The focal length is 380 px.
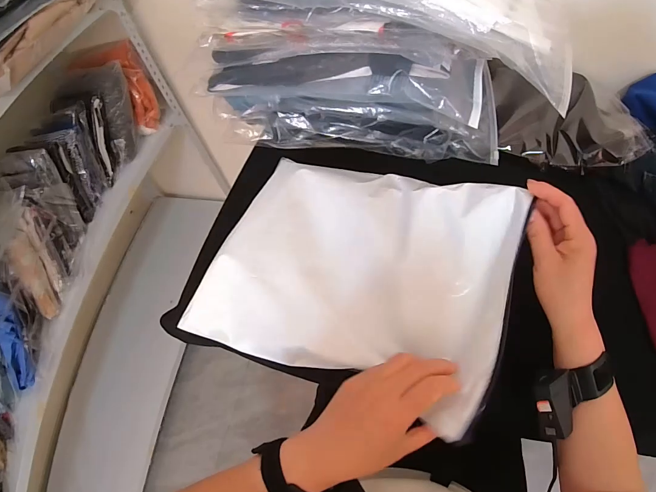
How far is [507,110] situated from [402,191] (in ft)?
0.92

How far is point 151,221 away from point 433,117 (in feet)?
4.05

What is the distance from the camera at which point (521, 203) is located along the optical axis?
0.33 metres

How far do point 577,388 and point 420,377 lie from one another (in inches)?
6.08

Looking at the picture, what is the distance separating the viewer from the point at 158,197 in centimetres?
142.4

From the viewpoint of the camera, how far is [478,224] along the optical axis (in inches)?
13.55

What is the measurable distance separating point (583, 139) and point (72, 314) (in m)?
1.01

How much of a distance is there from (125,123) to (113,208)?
215 mm

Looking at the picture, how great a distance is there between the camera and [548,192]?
0.31m

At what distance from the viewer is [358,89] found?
0.43m

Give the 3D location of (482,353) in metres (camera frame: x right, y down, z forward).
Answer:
(0.138, 0.094, 0.303)

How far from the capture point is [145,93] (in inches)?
32.88

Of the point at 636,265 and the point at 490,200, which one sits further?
the point at 636,265

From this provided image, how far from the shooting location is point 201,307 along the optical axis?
16.94 inches

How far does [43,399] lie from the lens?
0.55m

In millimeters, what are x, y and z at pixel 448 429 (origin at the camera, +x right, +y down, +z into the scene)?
(106, 160, 288)

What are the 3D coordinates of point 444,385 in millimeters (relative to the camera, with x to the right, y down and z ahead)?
(95, 112, 278)

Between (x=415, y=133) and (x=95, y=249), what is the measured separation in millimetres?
717

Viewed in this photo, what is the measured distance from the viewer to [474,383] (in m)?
0.30
